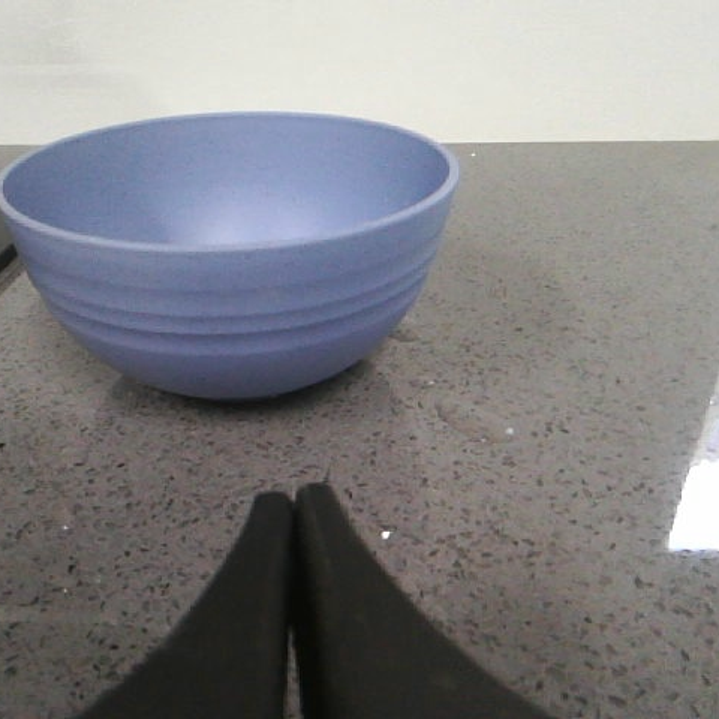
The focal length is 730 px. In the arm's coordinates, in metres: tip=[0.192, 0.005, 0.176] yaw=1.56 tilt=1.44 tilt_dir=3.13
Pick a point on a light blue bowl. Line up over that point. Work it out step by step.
Light blue bowl: pixel (229, 255)
Spot straight below the gripper: below the picture
Offset right in the picture: about -0.015 m
Offset up in the picture: about 0.085 m
Picture right, in the arm's axes = (cos(yaw), sin(yaw)) = (cos(1.56), sin(1.56)) = (0.011, 1.000)
Picture up, in the arm's axes = (-sin(yaw), cos(yaw)) = (-1.000, 0.011)
Move = offset right * picture right + offset up * picture up = -0.015 * (0.011, 1.000) + 0.085 * (-1.000, 0.011) = (-0.085, -0.014) m
Goal = tip + move = (0.192, 0.005) + (-0.085, -0.014) = (0.107, -0.009) m
Distance to move = sqrt((-0.085)^2 + (-0.014)^2) = 0.086 m
Lined up before moving (within 0.02 m)? 0.086 >= 0.02, so no
